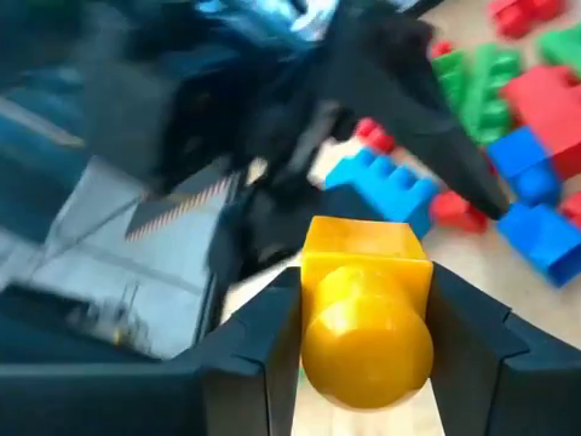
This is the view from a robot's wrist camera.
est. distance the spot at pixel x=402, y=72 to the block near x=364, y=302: 100 millimeters
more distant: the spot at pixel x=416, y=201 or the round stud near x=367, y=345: the spot at pixel x=416, y=201
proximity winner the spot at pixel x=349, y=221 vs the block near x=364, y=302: the block near x=364, y=302
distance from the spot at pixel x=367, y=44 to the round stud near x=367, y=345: 99 millimeters
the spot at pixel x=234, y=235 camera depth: 191 millimeters
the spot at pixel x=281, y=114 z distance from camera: 163 millimeters
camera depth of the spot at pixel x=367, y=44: 128 millimeters
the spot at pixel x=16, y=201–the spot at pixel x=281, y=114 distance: 4364 millimeters
